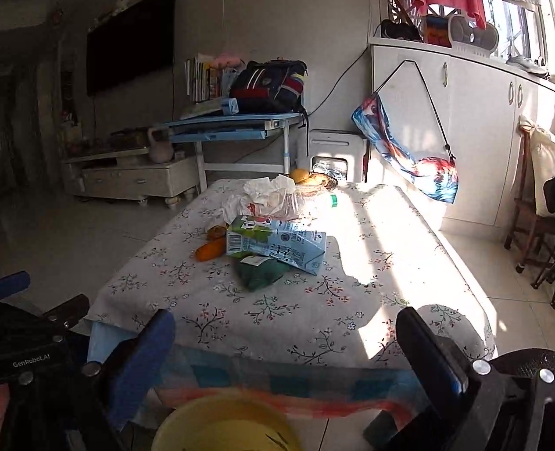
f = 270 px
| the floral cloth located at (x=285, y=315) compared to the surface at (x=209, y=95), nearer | the floral cloth located at (x=285, y=315) |
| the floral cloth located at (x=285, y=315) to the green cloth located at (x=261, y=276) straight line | 2.2 inches |
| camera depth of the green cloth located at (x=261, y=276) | 11.7 inches |
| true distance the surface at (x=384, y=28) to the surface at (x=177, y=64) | 55.6 inches |
